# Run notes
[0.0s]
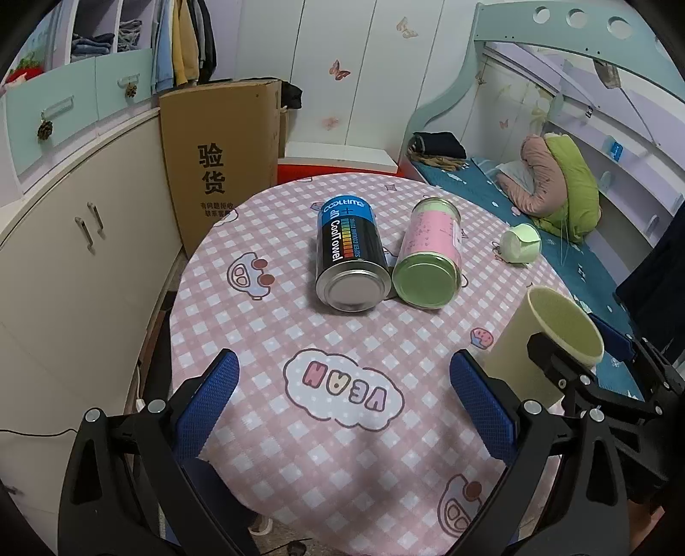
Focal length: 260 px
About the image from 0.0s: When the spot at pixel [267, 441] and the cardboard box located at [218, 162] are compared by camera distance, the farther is the cardboard box located at [218, 162].
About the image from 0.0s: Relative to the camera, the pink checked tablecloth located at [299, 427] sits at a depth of 0.170 m.
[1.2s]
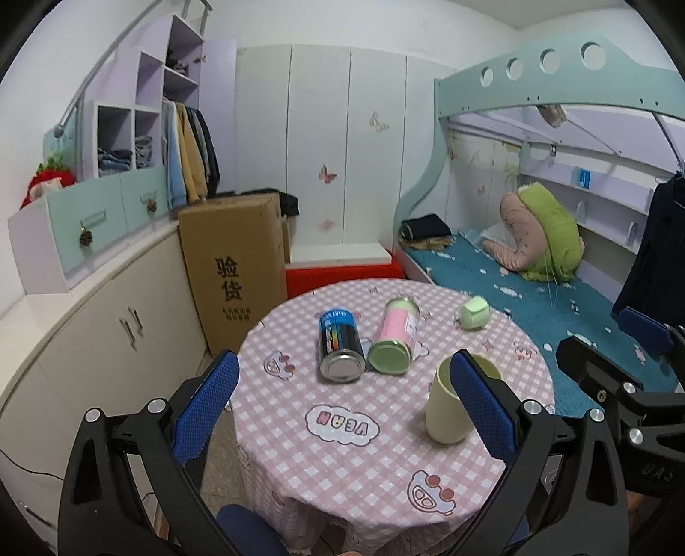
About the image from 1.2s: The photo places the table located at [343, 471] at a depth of 0.248 m.
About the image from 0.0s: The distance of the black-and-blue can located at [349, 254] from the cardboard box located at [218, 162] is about 0.940 m.
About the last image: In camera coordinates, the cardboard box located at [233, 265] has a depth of 1.135 m.
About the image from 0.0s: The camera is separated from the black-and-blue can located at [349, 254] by 0.213 m.
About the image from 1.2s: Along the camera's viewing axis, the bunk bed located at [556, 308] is 1.030 m out.
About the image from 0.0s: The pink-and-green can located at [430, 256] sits 0.228 m from the camera.
